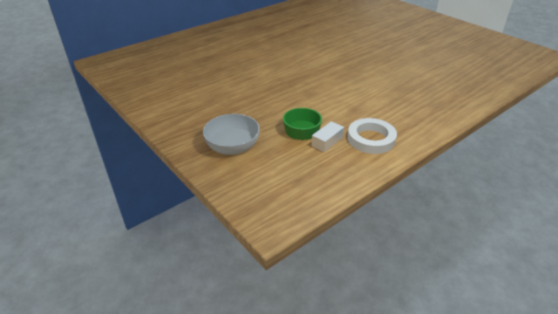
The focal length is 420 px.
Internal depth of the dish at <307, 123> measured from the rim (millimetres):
34
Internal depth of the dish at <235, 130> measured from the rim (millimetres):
34
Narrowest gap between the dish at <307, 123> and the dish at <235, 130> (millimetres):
62
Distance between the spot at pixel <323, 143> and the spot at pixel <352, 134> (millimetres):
81
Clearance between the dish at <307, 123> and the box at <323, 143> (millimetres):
11
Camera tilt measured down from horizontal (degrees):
39
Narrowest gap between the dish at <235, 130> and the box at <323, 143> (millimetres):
126
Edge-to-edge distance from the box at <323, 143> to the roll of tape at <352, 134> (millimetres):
12
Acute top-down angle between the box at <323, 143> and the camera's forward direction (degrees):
41
